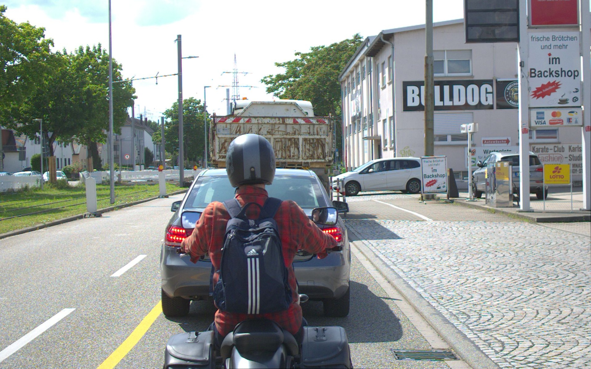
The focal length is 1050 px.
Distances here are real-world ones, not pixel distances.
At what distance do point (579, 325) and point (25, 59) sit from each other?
53399mm

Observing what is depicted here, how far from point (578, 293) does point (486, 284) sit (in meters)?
1.48

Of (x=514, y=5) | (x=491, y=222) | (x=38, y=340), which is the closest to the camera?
(x=38, y=340)

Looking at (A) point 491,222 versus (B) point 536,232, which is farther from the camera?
(A) point 491,222

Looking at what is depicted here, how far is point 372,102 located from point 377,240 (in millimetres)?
48688

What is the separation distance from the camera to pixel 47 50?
199 ft

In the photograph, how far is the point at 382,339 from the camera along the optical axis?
9.31 metres

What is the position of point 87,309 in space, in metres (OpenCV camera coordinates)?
(-2.16, 1.34, 11.03)

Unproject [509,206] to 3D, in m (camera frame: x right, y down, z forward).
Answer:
(5.80, 0.70, 28.34)

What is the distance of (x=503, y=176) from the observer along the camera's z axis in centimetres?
3426

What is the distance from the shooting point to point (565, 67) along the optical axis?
83.8 ft

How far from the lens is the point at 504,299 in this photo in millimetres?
11321

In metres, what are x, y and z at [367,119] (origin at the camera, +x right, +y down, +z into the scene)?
(5.07, -4.20, 72.31)

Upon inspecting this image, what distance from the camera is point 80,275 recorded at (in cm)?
1442

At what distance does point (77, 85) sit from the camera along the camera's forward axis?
73.6 m

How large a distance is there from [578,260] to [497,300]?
3.93 m

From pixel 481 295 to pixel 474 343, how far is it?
2.85 metres

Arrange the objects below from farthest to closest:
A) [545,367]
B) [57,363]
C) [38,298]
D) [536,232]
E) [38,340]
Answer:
1. [536,232]
2. [38,298]
3. [38,340]
4. [57,363]
5. [545,367]

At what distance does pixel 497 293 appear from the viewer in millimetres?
11845

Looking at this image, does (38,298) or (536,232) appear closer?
(38,298)

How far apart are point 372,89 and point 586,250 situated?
5204 cm

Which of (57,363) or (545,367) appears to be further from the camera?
(57,363)

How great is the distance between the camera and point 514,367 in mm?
7790
